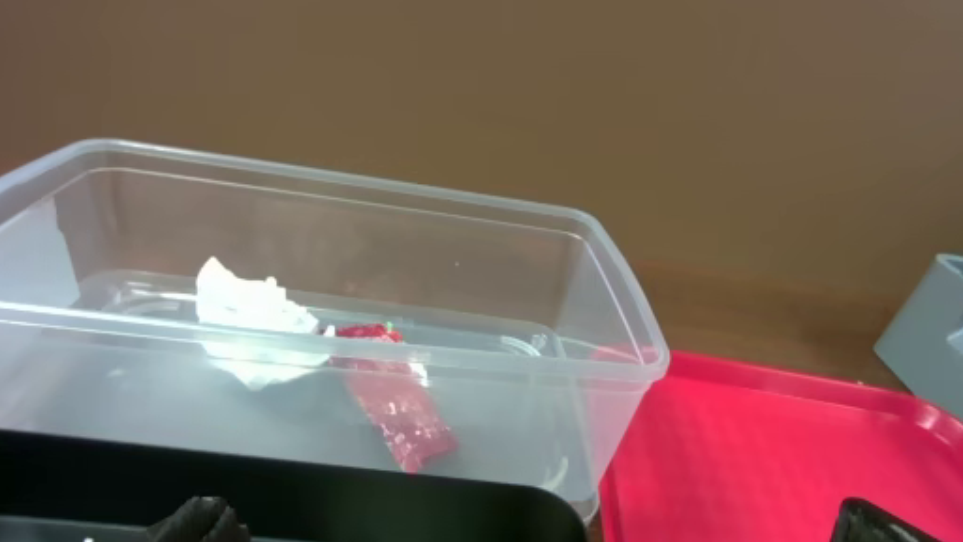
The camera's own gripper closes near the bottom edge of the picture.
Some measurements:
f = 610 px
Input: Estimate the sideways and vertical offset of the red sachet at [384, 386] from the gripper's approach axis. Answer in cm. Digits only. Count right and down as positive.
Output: [-6.4, 6.7]
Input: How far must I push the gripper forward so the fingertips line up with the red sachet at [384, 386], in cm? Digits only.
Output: 14.3
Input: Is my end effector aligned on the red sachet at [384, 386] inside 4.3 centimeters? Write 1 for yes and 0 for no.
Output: 0
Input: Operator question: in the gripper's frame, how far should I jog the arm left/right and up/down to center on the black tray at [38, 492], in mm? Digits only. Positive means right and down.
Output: [-205, 102]
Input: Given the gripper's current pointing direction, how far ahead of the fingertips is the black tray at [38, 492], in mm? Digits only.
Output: 118
